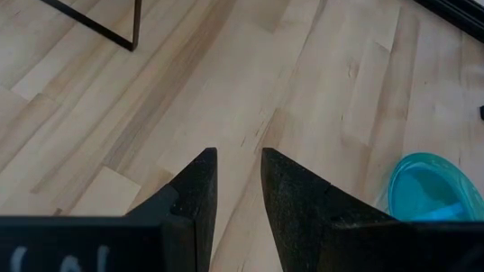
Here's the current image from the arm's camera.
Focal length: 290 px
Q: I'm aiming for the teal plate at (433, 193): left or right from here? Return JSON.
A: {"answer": "right"}
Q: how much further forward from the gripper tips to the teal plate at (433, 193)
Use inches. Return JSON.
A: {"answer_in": 9.0}
